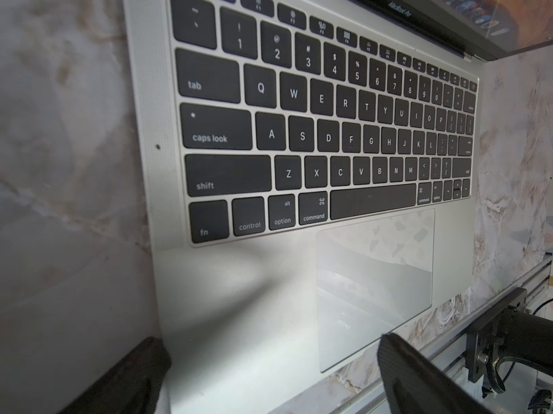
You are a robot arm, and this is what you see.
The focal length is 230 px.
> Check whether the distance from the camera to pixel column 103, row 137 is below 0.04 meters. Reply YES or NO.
NO
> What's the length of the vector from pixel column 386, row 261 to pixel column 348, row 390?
9 centimeters
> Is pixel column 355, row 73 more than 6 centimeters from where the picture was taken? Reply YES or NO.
YES
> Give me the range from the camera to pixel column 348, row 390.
17 centimeters
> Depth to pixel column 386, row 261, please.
18 centimeters
